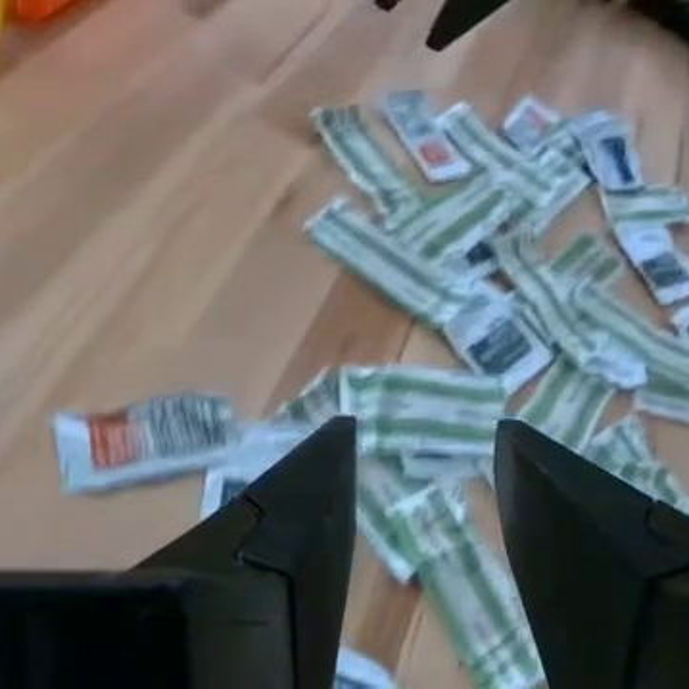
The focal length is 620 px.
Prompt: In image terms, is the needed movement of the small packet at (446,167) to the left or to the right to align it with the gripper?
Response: Left.

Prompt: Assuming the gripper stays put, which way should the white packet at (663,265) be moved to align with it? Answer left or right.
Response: Left.

